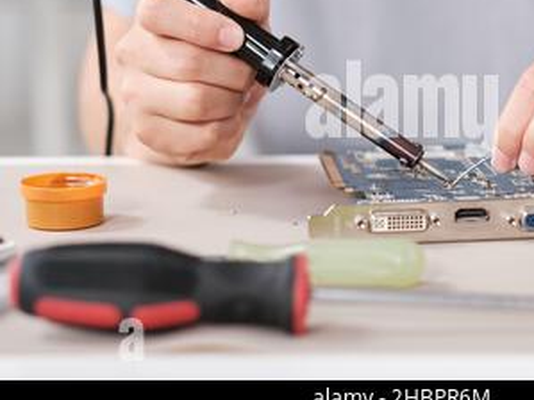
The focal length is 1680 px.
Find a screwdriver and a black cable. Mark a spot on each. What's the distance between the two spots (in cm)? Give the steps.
Screwdriver: pixel (345, 261), depth ≈ 63.2 cm
Black cable: pixel (102, 47), depth ≈ 87.5 cm
Gap across the image ≈ 16.3 cm
Depth gap = 87.5 - 63.2 = 24.3 cm
Straight-line distance = √(gap across the image² + depth gap²) = √(16.3² + 24.3²) = 29.3 cm
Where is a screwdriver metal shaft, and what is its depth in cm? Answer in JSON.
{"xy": [449, 299], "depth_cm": 60.9}
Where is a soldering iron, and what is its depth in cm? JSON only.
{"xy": [254, 47], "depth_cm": 76.4}
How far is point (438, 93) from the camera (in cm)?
105.5
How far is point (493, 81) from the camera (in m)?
1.061
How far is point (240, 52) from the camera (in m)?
0.769
